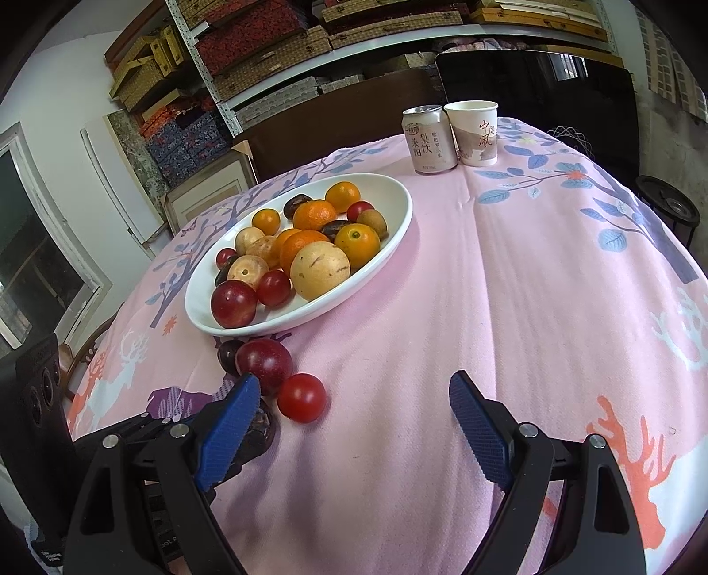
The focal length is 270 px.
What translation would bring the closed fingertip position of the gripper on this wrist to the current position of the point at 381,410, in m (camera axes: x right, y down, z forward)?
(0.013, 0.025, 0.017)

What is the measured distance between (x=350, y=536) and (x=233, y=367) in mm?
141

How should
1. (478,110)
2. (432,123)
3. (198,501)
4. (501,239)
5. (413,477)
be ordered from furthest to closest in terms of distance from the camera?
(432,123) → (478,110) → (501,239) → (413,477) → (198,501)

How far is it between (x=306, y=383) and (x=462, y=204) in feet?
0.746

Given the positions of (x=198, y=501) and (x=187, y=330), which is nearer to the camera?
(x=198, y=501)

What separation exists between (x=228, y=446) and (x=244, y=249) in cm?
24.9

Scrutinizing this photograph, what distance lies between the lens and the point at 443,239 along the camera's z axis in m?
0.228

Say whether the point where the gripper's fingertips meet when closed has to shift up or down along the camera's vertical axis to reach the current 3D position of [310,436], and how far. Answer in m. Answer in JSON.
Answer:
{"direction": "down", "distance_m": 0.045}

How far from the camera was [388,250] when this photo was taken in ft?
0.616

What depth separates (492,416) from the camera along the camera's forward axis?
78 mm

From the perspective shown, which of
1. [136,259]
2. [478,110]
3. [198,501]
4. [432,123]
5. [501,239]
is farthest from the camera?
[136,259]

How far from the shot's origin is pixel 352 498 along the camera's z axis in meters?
0.115

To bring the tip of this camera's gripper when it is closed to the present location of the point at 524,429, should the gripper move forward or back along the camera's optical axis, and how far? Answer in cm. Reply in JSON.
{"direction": "back", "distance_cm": 6.2}

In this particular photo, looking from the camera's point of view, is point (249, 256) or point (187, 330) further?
point (187, 330)

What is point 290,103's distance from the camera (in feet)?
3.039

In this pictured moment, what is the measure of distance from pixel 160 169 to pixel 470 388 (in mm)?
1803

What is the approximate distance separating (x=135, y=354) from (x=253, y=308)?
256 mm

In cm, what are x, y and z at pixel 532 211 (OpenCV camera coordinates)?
(16.4, -8.3, 20.3)

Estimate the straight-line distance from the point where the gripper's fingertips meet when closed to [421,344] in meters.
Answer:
0.056

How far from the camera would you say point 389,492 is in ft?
0.367

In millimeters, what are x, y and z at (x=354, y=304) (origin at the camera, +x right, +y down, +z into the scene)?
(-1, 2, 212)

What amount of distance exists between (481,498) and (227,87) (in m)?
1.404

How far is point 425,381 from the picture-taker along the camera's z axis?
0.149 meters

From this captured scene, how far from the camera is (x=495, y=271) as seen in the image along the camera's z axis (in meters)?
0.182

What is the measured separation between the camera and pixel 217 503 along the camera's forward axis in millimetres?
129

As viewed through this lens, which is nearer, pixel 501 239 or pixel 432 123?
pixel 501 239

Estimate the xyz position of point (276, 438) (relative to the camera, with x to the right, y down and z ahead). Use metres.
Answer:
(-0.051, 0.088, 0.155)
